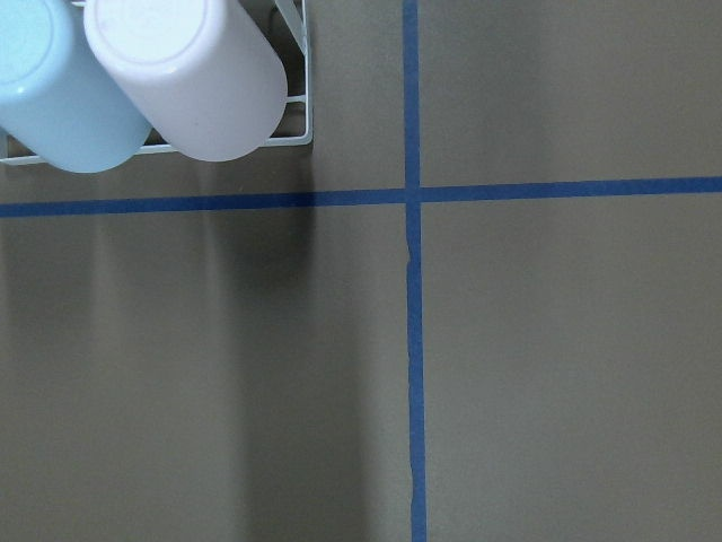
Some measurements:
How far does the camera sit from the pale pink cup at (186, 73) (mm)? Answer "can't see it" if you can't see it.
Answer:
approx. 202 mm
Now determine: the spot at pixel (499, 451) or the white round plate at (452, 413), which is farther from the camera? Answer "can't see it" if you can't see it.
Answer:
can't see it
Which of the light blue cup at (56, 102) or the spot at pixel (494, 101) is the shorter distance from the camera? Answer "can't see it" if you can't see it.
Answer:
the light blue cup at (56, 102)
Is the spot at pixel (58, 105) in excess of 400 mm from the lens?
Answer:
no
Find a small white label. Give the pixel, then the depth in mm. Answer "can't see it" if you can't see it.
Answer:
can't see it
